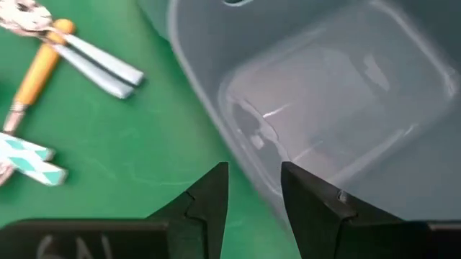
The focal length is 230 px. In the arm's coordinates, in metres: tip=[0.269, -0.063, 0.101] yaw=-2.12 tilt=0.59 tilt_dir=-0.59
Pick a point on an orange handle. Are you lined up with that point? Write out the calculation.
Orange handle: at (47, 57)
Spot straight below the gripper: (241, 179)
Gap right in the image ≈ -0.188 m
Gap up in the image ≈ 0.116 m
Image right, in the arm's axes = (cos(yaw), sin(yaw)) = (cos(-2.12), sin(-2.12)) = (-0.522, -0.853)
Image up, in the arm's axes = (-sin(yaw), cos(yaw)) = (0.853, -0.522)
Move = gap right × image right + gap up × image up = -0.188 × (-0.522, -0.853) + 0.116 × (0.853, -0.522) = (0.197, 0.100) m
New position = tip + move = (0.269, -0.063) + (0.197, 0.100) = (0.466, 0.037) m
Length of the move = √(0.197² + 0.100²) = 0.221 m
Lined up (within 0.02 m)? 0.221 ≥ 0.02, so no
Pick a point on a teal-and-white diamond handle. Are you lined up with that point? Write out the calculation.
Teal-and-white diamond handle: at (26, 155)
Spot straight below the gripper: (241, 179)
Gap right in the image ≈ -0.185 m
Gap up in the image ≈ 0.019 m
Image right, in the arm's axes = (cos(yaw), sin(yaw)) = (cos(-2.12), sin(-2.12)) = (-0.522, -0.853)
Image up, in the arm's axes = (-sin(yaw), cos(yaw)) = (0.853, -0.522)
Move = gap right × image right + gap up × image up = -0.185 × (-0.522, -0.853) + 0.019 × (0.853, -0.522) = (0.113, 0.148) m
New position = tip + move = (0.269, -0.063) + (0.113, 0.148) = (0.382, 0.085) m
Length of the move = √(0.113² + 0.148²) = 0.186 m
Lined up (within 0.02 m)? 0.186 ≥ 0.02, so no
